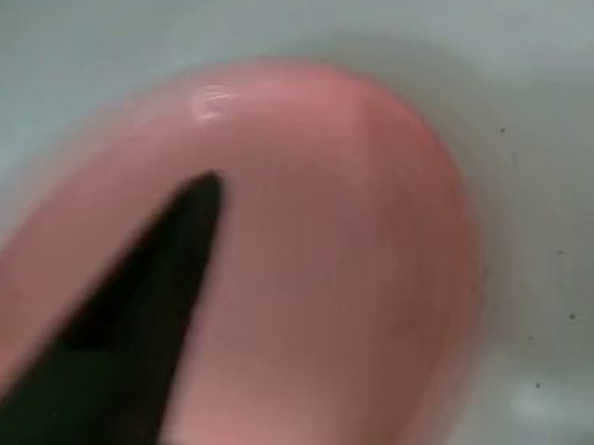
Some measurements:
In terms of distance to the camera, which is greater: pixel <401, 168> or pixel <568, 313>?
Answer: pixel <401, 168>
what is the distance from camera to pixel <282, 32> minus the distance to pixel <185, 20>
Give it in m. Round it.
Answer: -0.04 metres
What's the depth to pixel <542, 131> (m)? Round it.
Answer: 0.15 metres
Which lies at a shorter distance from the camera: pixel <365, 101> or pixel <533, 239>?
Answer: pixel <533, 239>
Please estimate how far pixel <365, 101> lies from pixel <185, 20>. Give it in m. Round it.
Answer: 0.14 metres
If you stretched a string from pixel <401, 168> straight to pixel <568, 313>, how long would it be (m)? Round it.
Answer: 0.07 metres
